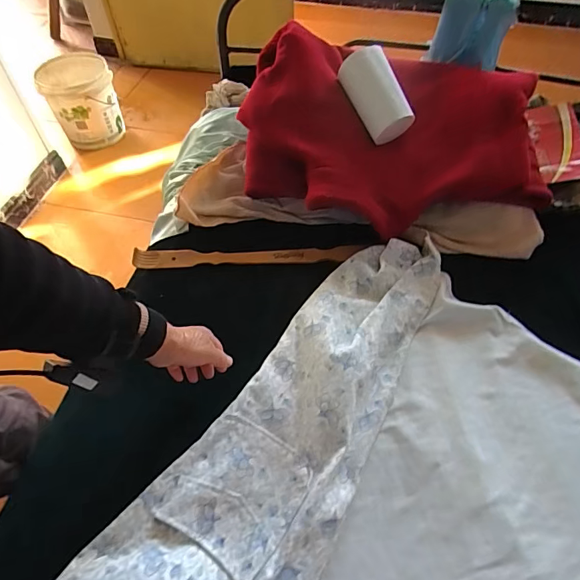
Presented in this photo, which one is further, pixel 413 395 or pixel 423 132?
pixel 423 132

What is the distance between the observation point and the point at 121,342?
0.419m

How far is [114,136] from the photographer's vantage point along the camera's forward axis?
5.290ft

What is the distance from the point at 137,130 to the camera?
1715 mm

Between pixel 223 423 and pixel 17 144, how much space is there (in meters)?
1.315

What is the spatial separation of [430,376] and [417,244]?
254 millimetres

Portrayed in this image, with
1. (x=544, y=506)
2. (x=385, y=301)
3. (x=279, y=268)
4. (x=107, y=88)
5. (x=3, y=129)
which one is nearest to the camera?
(x=544, y=506)

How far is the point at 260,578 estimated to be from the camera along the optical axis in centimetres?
46.3

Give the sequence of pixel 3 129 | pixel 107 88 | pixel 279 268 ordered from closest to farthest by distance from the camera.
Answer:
pixel 279 268 → pixel 3 129 → pixel 107 88

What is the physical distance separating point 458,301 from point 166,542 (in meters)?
0.532

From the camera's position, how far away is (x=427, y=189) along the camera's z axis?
0.715 m

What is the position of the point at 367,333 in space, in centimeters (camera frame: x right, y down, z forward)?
(11.6, 6.4, 63.1)

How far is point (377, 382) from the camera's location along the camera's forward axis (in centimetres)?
61.1

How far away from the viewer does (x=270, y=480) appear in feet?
1.763

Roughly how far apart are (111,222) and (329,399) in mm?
1168

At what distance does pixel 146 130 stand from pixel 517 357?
1.606 meters

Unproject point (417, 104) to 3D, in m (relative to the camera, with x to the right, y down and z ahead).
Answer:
(0.232, -0.338, 0.769)

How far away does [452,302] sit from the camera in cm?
67.9

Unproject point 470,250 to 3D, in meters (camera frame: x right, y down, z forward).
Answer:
(0.323, -0.070, 0.755)

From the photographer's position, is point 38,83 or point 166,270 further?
point 38,83

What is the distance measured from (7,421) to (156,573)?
275 mm

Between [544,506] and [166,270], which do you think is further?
[166,270]

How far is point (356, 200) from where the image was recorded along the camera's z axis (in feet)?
2.308
